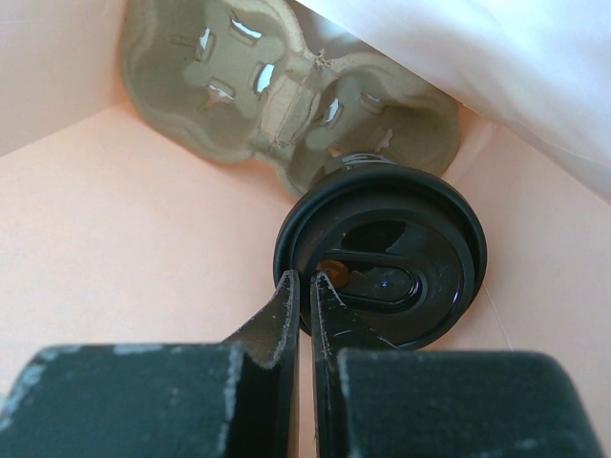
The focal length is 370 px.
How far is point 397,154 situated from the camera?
0.260 m

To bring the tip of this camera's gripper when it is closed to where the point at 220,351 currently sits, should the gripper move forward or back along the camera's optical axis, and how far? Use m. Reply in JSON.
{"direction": "back", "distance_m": 0.115}

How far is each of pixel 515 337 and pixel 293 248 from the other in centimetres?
10.5

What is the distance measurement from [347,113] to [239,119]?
71 mm

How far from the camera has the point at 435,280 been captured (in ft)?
0.498

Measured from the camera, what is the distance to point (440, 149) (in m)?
0.251

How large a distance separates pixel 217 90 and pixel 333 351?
0.205 m

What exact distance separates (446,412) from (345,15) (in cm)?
20.1

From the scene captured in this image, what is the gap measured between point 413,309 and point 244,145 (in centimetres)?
13.7

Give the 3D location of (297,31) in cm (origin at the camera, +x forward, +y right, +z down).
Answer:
(19.2, -0.6, -10.4)

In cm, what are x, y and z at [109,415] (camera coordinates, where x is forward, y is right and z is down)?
(3.1, -1.7, 1.5)

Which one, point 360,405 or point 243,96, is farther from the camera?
point 243,96

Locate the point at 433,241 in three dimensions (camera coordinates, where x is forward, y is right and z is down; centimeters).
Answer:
(14.7, 4.9, 0.4)

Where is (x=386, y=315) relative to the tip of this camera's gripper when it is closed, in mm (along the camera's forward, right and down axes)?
(7, 33, 18)

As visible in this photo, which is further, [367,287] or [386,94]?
[386,94]

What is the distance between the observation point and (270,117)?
21.2 centimetres

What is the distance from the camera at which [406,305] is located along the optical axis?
0.157 m

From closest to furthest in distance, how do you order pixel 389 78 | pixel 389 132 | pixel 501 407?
1. pixel 501 407
2. pixel 389 78
3. pixel 389 132

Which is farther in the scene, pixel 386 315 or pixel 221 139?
pixel 221 139

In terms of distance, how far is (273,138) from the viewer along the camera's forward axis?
21.9 cm

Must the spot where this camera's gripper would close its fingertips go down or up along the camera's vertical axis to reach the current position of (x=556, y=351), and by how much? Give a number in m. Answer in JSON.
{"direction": "down", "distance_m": 0.030}

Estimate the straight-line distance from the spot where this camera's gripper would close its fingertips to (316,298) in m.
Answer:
0.042

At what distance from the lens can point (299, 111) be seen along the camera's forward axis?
0.209m

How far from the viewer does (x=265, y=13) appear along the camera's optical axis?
194 millimetres

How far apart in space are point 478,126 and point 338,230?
0.164m

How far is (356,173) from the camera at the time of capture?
14.3 centimetres

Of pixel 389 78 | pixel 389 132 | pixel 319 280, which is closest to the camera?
pixel 319 280
